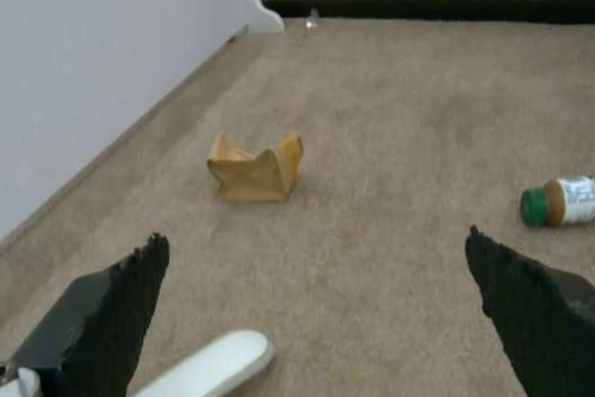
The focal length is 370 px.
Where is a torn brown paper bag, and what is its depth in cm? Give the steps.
Location: (257, 171)
Edge pixels: (209, 169), (299, 167)
Apparent size = √((299 - 209)² + (169 - 167)²) = 90 px
True size ≈ 16.0 cm
Distance = focal length · true size / apparent size = 370 · 16.0 / 90 = 65.8 cm
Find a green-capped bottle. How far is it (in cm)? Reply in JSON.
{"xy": [565, 203], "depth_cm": 51.6}
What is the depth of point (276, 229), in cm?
62.7
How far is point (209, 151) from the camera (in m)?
0.817
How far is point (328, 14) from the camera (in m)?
1.242
